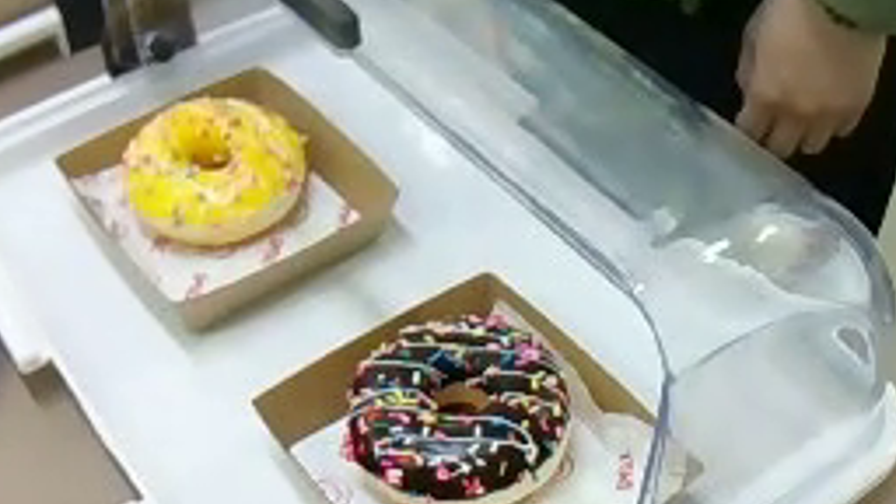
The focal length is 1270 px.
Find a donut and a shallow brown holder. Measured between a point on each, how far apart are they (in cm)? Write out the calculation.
Donut: pixel (456, 428), depth ~ 50.7 cm
Shallow brown holder: pixel (337, 159), depth ~ 64.1 cm
Offset across the image ~ 13.8 cm
Depth offset = 64.1 - 50.7 = 13.4 cm
Total distance = sqrt(offset across the image**2 + depth offset**2) = sqrt(13.8**2 + 13.4**2) = 19.2 cm
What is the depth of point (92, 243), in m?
0.625
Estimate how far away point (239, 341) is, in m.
0.581
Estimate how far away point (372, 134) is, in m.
0.686
